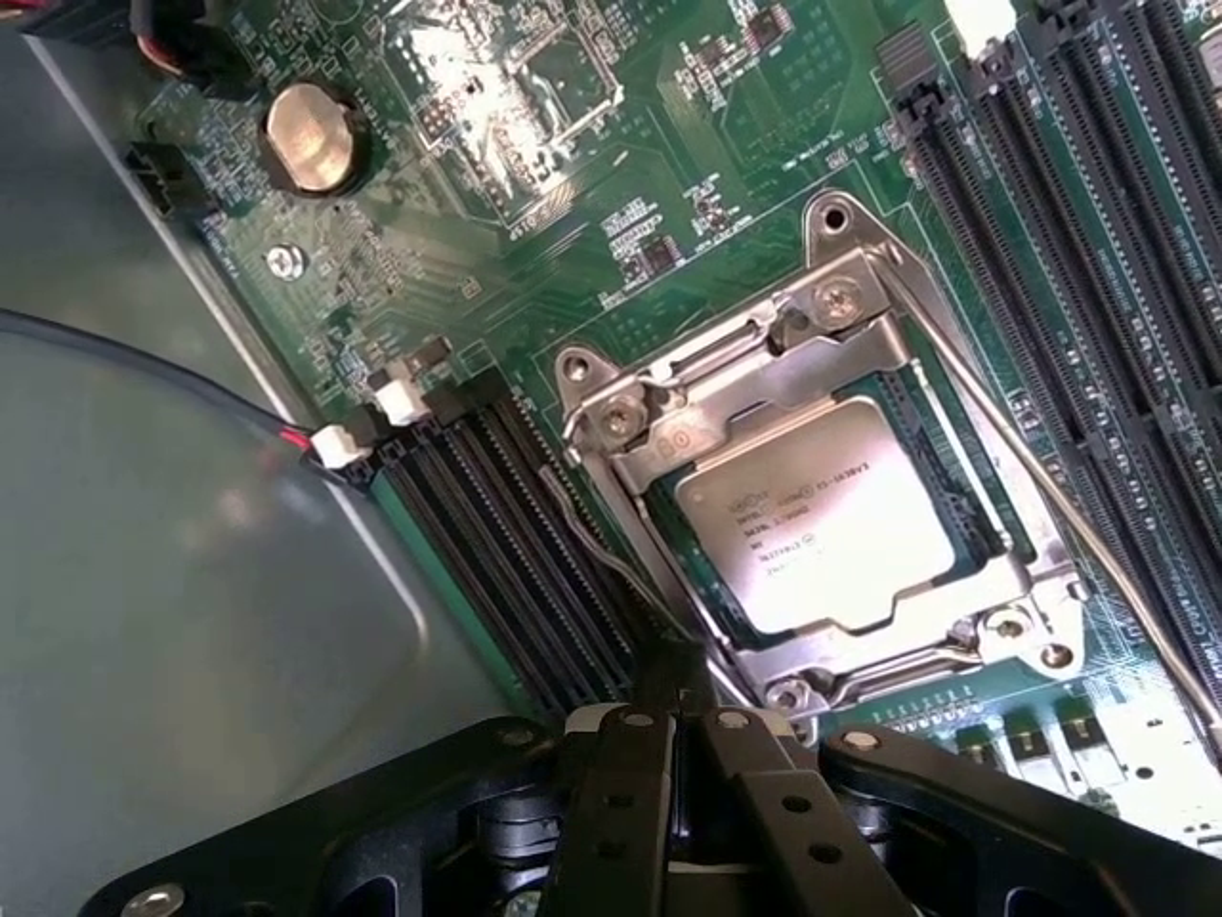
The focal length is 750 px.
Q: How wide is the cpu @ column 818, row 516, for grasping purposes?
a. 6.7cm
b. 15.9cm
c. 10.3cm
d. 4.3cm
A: d.
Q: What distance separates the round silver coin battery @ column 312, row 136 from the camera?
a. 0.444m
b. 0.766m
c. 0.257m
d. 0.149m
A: d.
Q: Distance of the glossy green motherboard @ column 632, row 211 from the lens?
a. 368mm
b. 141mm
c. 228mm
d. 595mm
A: b.
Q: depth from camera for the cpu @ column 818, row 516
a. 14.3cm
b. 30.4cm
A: a.
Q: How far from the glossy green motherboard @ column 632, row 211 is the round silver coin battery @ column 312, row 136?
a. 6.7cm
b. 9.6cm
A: a.
